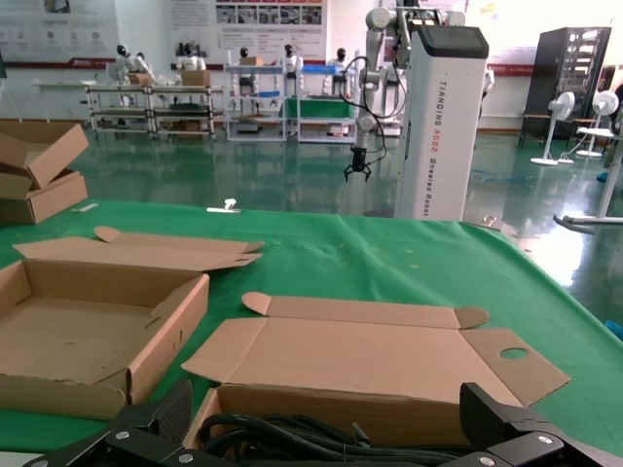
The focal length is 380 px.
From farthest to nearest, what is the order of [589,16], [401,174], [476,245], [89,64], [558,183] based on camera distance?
[89,64], [589,16], [558,183], [401,174], [476,245]

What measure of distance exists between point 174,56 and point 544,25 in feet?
16.653

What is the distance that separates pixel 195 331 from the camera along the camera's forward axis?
1.434 feet

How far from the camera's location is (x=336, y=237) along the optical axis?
2.244ft

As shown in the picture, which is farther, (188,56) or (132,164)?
(188,56)

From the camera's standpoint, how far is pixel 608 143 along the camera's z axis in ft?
14.950

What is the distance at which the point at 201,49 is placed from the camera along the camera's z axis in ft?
18.070

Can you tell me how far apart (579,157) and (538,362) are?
5.321 metres

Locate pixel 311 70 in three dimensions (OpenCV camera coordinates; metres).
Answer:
(-0.017, -1.988, 4.588)

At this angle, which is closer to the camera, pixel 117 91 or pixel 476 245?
pixel 476 245

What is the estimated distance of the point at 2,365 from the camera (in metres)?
0.377

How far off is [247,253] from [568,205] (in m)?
3.354

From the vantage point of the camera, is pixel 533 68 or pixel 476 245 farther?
pixel 533 68

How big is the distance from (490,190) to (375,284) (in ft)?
10.941

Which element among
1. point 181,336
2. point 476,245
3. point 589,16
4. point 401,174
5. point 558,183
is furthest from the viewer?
point 589,16

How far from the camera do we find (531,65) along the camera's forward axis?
199.32 inches

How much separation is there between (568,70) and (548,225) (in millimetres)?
2969

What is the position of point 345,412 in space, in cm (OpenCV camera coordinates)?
(2.4, 13.5, 29.0)

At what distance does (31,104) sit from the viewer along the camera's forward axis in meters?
5.725

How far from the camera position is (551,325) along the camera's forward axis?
453 mm

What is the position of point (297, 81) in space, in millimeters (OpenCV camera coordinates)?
(-192, -1852, 4576)

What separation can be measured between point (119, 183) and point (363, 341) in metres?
3.552

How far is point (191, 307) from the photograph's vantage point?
1.338ft
